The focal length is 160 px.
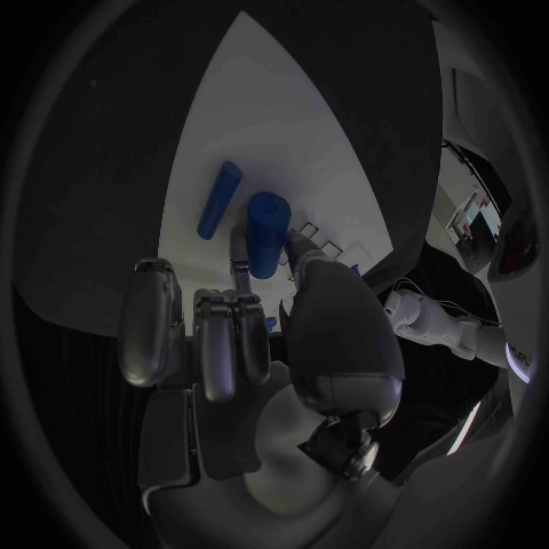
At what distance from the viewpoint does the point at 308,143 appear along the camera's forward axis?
93 mm

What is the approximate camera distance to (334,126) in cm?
8.5

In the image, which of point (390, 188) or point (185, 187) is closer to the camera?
point (185, 187)

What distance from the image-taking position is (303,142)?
9.1 centimetres

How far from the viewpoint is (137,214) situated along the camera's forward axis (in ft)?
0.298

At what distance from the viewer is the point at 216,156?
0.084m

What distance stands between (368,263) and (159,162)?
0.345 metres

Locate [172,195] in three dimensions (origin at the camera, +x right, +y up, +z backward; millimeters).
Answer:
(-70, 46, -91)

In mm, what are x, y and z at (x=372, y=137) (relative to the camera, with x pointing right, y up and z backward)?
(87, 94, -95)

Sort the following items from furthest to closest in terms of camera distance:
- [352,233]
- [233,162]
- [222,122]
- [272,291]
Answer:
[272,291] → [352,233] → [233,162] → [222,122]

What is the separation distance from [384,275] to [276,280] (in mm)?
391

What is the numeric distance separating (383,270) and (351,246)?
0.249 meters

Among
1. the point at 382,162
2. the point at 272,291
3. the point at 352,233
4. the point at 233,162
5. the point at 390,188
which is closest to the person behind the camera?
the point at 233,162

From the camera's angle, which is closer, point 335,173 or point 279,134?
point 279,134

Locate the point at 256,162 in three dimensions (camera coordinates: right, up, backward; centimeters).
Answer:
(-0.9, 6.2, -9.5)

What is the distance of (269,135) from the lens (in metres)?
0.083

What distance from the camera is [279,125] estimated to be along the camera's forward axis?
8.0 cm

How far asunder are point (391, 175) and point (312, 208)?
10.4 centimetres

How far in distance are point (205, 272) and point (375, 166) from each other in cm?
20.3

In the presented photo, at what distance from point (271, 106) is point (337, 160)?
2.59 inches

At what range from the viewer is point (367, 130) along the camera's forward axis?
0.091m

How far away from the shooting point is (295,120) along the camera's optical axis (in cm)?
7.9

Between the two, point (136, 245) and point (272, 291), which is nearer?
point (136, 245)
